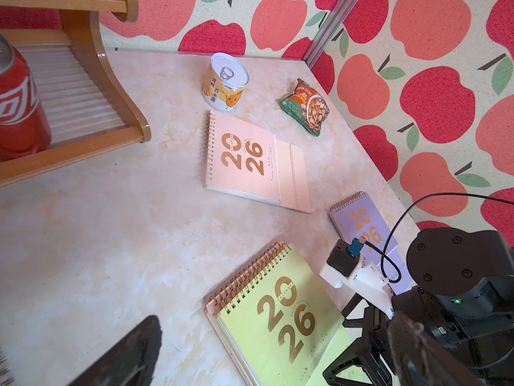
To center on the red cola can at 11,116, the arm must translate left.
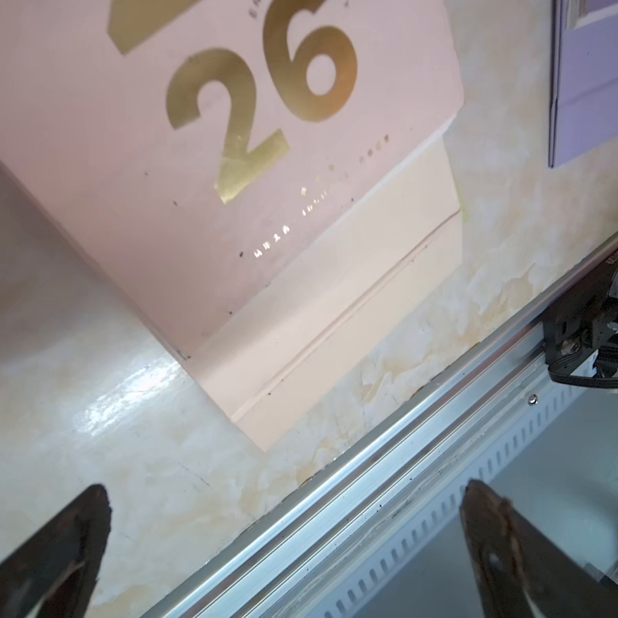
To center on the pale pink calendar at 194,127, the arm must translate left.
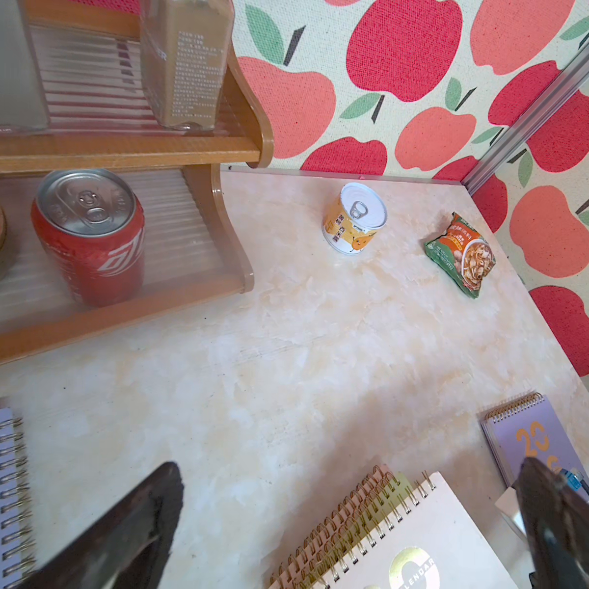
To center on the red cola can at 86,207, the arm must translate left.
